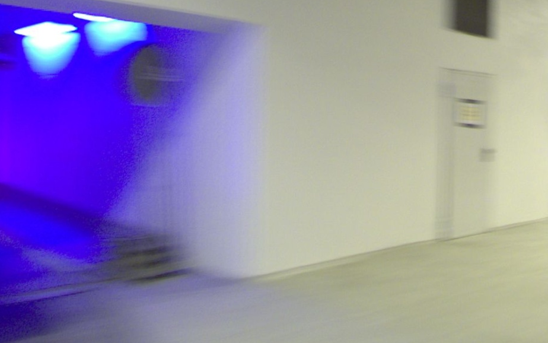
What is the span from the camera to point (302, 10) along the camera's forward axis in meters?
5.58

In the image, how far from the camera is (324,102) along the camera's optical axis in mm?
5844

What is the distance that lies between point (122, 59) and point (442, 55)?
12.2 ft

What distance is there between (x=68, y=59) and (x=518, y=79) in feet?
21.1

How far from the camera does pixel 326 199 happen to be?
19.4 feet

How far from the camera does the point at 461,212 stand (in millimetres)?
7270

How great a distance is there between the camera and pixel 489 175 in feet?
25.0

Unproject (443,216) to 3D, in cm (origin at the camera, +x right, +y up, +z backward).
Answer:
(207, -53, -710)

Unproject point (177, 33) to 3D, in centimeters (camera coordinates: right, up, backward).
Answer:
(-102, 141, -629)

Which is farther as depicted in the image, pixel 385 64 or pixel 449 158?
pixel 449 158

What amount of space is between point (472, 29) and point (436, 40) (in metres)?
0.74

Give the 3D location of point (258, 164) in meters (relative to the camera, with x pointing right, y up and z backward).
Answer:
(-0.13, 0.06, -5.41)

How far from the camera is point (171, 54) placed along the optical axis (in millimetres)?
6416

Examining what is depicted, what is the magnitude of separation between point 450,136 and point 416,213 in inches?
41.9

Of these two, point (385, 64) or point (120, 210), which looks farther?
point (120, 210)

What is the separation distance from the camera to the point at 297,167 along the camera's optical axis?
568cm

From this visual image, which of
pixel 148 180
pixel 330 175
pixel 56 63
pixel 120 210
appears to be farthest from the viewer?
pixel 56 63

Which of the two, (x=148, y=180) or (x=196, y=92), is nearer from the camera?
(x=196, y=92)

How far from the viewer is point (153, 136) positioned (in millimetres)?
6755

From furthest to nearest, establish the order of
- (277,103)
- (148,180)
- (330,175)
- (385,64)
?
(148,180) > (385,64) > (330,175) > (277,103)

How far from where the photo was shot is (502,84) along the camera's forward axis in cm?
776

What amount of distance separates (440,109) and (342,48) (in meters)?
1.75

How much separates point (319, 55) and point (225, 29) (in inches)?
37.0
